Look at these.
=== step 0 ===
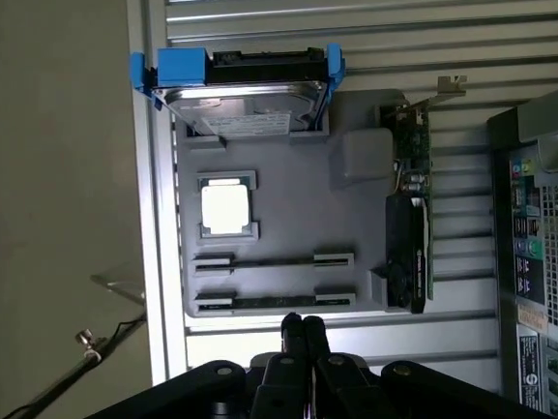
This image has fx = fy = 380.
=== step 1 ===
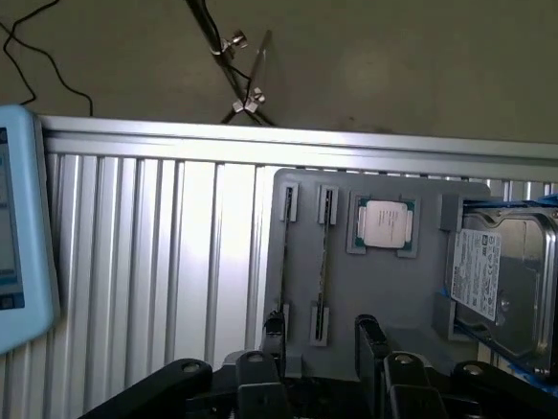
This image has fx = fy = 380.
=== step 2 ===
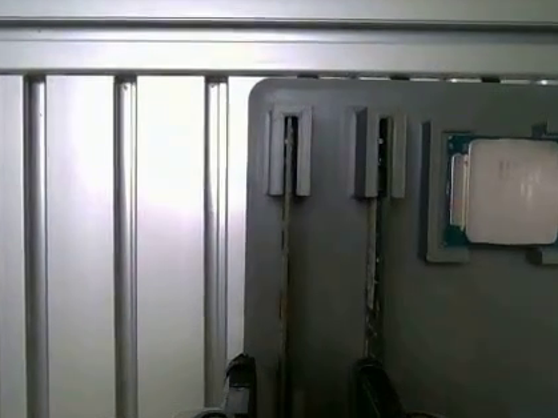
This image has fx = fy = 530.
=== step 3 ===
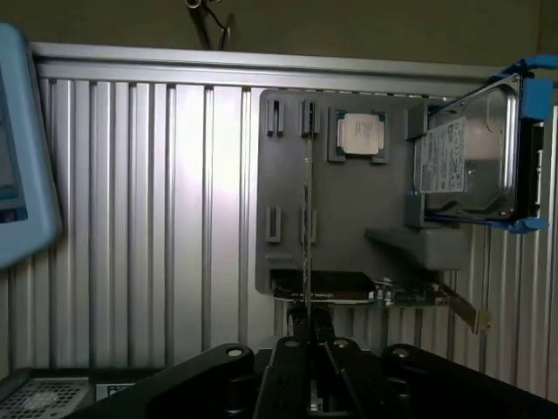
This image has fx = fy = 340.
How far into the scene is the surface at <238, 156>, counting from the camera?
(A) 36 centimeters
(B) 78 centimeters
A
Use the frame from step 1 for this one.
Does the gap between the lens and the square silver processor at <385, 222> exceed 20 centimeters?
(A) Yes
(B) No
A
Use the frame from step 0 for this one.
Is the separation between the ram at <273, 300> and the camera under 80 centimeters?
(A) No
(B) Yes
B
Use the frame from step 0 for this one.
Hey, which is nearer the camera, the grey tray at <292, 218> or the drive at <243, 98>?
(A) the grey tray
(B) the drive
B
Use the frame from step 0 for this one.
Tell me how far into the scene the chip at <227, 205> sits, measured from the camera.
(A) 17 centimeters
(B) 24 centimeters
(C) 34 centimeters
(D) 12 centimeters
C
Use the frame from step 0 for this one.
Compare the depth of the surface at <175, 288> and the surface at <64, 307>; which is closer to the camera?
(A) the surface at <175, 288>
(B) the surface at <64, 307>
A
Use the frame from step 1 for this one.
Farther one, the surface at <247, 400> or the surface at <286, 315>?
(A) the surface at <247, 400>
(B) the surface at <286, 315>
B
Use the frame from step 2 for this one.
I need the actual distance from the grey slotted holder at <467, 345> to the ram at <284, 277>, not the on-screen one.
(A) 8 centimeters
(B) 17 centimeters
A
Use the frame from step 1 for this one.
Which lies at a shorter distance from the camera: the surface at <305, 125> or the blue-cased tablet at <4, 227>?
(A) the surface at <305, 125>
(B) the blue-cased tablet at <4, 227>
B
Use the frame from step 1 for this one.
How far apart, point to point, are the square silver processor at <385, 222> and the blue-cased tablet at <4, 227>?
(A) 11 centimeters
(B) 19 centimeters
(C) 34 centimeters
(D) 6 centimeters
C
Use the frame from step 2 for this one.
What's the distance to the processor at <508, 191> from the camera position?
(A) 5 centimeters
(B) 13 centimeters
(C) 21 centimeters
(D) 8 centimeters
C
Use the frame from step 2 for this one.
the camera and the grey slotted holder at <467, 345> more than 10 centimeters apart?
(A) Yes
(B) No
A
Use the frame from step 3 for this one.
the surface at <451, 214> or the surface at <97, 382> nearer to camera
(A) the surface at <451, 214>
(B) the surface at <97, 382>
A
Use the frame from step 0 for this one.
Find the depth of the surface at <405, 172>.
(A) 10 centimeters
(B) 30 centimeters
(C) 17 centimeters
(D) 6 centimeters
B
